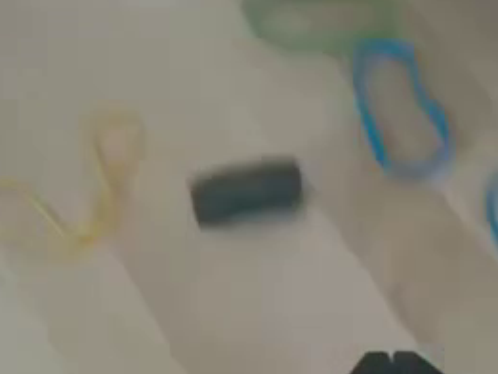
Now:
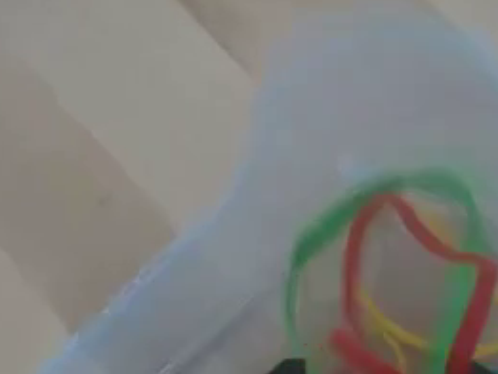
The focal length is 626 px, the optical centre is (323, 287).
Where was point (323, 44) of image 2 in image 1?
[488, 359]
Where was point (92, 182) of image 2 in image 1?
out of view
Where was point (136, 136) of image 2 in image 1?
out of view
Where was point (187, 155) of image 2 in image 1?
out of view
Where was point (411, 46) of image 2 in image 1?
out of view
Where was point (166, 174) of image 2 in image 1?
out of view
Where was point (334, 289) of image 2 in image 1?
out of view
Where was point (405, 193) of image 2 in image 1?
out of view
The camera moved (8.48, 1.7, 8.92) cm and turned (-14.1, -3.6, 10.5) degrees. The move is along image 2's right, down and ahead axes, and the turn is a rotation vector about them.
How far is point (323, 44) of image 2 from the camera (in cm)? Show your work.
In image 1: (488, 359)
Lens distortion: small
Corrected for the turn = (488, 359) rotated by (14.1, 3.6, -10.5) degrees = (529, 169)
Disparity in x = 529 − 323 = 206 px
Pixels from centre = 529 − 323 = 206 px
Depth = (focal length × move right − pixels from centre × move ahead) / disparity = (626 × 8.48 − 206 × 8.92) / 206 = (5308.48 − 1837.52) / 206 = 3470.96 / 206 = 16.8 cm
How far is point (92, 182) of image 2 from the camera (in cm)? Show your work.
In image 1: out of view, so can't triangulate
Depth ≈ 18.6 cm
